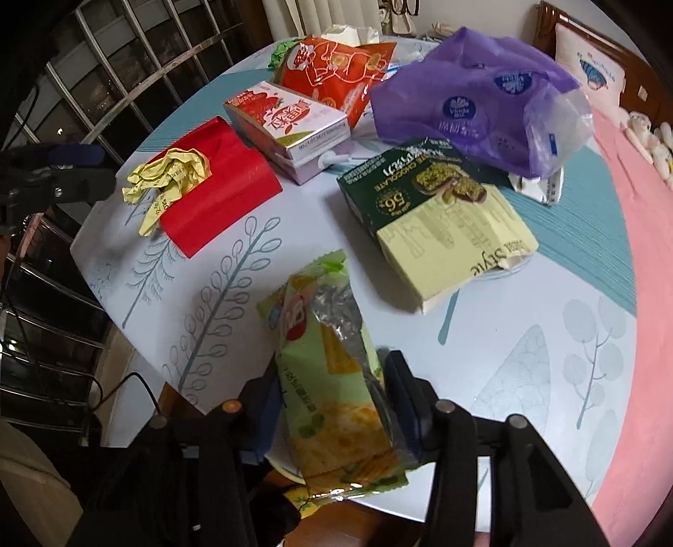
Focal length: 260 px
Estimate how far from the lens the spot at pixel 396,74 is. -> Looks like 12.8 centimeters.
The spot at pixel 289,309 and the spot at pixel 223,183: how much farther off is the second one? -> The spot at pixel 223,183 is farther by 4.7 centimeters.
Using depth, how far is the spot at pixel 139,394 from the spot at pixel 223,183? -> Best guess: 83.9 centimeters.
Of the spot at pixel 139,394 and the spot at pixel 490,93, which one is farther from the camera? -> Farther: the spot at pixel 139,394
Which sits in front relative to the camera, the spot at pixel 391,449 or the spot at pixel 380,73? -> the spot at pixel 391,449
